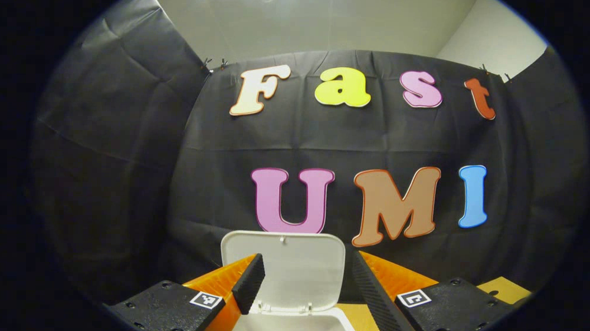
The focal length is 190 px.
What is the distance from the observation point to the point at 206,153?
29.89 inches

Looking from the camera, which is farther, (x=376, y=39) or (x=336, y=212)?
(x=376, y=39)

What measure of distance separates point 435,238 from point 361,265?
1.988 feet

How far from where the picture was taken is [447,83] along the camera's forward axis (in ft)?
1.75

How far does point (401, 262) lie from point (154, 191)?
1.01 meters

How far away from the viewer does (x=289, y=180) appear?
0.65m

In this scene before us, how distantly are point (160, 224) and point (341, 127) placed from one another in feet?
2.97

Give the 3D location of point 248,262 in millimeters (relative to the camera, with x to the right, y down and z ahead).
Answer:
(-38, 88, 128)

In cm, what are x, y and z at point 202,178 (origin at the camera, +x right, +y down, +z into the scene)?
(-39.7, 6.4, 72.7)

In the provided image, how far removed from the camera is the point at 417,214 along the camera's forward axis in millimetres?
510

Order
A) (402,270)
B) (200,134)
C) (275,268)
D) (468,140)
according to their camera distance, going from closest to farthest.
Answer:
1. (402,270)
2. (275,268)
3. (468,140)
4. (200,134)

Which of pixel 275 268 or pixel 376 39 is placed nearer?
pixel 275 268

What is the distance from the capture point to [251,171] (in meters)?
0.69

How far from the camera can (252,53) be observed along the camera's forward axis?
1715 millimetres

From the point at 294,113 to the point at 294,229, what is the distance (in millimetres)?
494

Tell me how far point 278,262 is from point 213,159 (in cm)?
63.4

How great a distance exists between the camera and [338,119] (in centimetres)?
65.7

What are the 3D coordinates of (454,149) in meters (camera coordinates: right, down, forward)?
(0.576, -0.065, 0.493)

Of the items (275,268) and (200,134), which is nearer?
(275,268)

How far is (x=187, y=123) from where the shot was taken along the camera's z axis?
2.651ft

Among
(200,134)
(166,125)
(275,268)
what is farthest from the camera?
(200,134)

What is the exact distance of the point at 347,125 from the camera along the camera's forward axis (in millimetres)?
643

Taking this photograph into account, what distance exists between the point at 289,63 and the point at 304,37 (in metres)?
1.12
